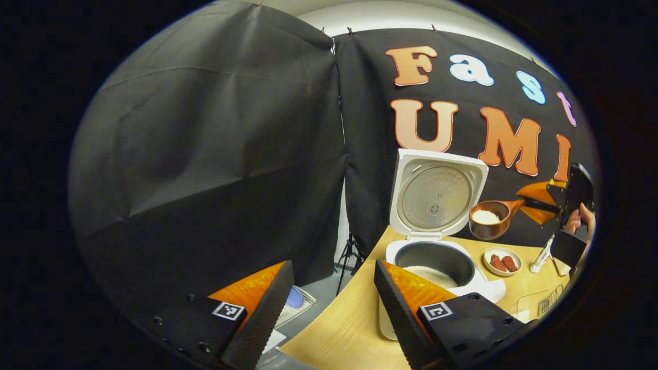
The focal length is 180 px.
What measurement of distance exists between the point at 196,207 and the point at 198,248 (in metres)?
0.131

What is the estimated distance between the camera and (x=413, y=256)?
0.407 metres

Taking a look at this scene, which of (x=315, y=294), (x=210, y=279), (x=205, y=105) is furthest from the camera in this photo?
(x=315, y=294)

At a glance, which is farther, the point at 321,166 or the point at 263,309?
the point at 321,166

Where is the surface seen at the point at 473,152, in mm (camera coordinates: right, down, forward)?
(640, -174, 589)

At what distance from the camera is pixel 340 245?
128.4 cm

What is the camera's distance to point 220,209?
41.2cm

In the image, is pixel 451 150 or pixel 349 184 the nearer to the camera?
pixel 451 150

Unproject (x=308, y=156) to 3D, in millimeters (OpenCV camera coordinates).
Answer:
(-86, -141, 754)

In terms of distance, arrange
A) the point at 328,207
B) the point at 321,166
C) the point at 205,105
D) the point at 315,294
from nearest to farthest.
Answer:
the point at 205,105, the point at 321,166, the point at 328,207, the point at 315,294

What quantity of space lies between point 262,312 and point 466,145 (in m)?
0.889

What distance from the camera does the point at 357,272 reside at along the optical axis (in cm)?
48.8

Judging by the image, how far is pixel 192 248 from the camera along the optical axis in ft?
1.110

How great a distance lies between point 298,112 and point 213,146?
1.284 feet

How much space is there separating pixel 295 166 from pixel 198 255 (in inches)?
19.66

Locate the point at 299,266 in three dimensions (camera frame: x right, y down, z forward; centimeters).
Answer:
(-16.1, 49.3, 85.1)

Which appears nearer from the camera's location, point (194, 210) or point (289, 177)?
point (194, 210)

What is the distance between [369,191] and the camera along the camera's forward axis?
40.97 inches

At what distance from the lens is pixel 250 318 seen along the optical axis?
5.7 cm

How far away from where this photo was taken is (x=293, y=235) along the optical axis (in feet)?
2.410

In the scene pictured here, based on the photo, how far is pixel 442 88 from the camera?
59.4 centimetres

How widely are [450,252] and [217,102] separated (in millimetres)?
761

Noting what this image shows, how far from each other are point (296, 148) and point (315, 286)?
1226mm
